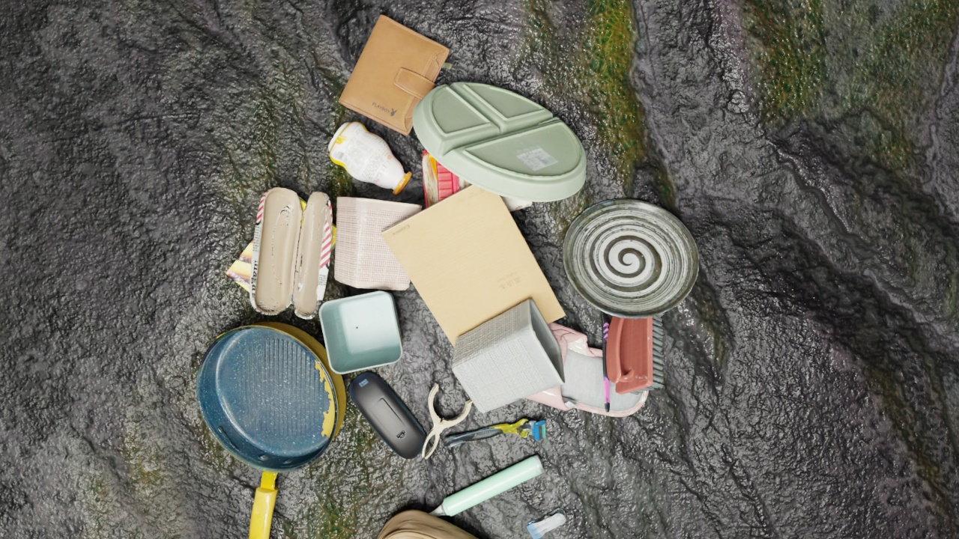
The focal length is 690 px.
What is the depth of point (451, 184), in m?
0.83
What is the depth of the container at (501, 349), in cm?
84.8
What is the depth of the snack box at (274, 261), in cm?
91.5
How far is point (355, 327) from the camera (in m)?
0.84
